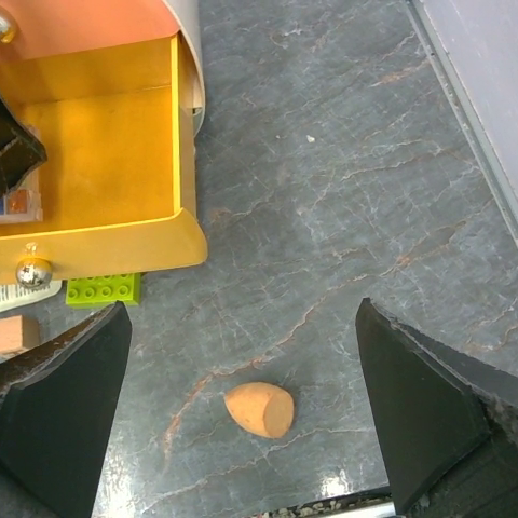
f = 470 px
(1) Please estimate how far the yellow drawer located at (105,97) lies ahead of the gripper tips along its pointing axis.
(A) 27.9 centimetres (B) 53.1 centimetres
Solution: A
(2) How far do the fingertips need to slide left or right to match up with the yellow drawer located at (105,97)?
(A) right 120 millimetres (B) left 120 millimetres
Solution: B
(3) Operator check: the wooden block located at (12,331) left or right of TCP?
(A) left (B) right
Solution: A
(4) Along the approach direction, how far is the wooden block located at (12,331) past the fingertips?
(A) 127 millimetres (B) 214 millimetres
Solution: A
